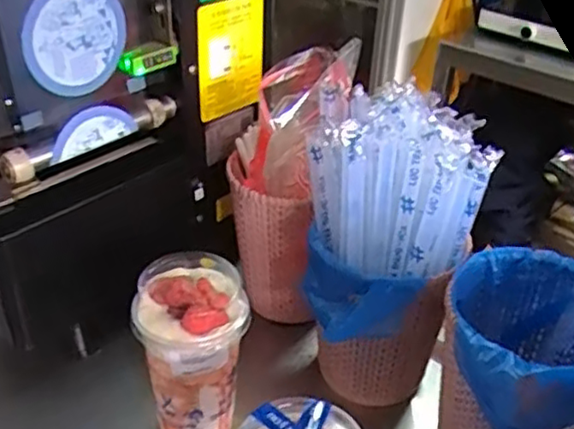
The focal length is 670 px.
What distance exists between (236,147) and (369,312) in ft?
0.864

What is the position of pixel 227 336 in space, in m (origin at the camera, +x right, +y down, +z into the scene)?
(-0.046, 0.094, 0.516)

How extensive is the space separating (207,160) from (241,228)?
0.083 metres

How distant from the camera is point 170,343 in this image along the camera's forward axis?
0.505 m

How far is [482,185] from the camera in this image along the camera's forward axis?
534 mm

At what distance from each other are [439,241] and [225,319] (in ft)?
0.607

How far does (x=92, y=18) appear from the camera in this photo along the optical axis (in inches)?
22.08

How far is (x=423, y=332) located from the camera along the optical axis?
0.610 meters

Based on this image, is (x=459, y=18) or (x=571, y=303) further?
(x=459, y=18)

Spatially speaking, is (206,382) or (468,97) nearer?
(206,382)

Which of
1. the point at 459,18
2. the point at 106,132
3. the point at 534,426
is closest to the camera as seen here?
the point at 534,426

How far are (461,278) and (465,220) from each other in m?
0.055

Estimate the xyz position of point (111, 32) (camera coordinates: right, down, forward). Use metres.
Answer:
(-0.154, -0.160, 0.586)

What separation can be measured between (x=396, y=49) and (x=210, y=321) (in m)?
1.342

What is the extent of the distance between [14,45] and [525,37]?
135.5 cm

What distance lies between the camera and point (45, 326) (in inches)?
28.40

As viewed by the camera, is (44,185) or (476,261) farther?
(44,185)

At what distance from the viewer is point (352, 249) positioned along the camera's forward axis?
563 millimetres

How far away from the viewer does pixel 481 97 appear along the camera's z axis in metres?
1.945

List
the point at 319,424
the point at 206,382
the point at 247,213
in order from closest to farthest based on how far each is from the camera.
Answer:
1. the point at 319,424
2. the point at 206,382
3. the point at 247,213

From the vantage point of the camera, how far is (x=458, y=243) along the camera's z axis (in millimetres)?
567

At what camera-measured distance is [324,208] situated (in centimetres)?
59.0

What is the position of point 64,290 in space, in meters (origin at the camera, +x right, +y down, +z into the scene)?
(-0.237, 0.082, 0.707)
